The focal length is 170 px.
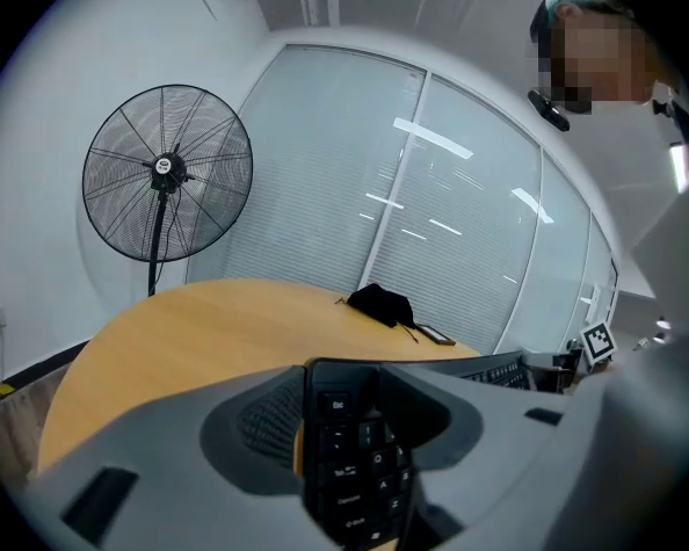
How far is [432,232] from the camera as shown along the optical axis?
91.2 centimetres

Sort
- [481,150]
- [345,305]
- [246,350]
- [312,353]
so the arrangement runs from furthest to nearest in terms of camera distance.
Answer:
[481,150], [345,305], [312,353], [246,350]

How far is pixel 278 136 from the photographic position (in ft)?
2.769

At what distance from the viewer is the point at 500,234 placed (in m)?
0.914

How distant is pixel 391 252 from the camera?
920 millimetres

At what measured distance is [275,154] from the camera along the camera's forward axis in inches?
33.73

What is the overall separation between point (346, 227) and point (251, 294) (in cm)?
62.0

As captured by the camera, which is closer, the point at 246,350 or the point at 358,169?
the point at 246,350

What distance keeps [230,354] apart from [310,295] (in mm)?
417

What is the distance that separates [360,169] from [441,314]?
95.1 cm

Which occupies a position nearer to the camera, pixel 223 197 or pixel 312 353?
pixel 312 353

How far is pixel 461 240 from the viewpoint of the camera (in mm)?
917

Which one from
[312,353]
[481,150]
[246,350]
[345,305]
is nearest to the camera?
[246,350]

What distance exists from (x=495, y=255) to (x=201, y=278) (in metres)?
1.877

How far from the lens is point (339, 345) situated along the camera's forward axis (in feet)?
1.102

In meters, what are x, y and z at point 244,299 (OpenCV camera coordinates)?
(-0.235, 0.056, 0.373)

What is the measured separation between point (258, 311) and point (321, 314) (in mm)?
174

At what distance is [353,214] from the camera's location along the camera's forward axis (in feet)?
2.947

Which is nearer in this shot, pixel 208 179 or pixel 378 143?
pixel 208 179

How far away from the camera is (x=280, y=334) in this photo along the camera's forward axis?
0.296 meters

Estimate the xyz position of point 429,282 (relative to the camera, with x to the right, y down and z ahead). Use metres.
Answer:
(0.484, 0.037, 0.938)

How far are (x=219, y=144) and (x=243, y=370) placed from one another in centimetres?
95.7

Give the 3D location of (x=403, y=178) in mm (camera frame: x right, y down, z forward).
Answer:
(323, -541, 879)
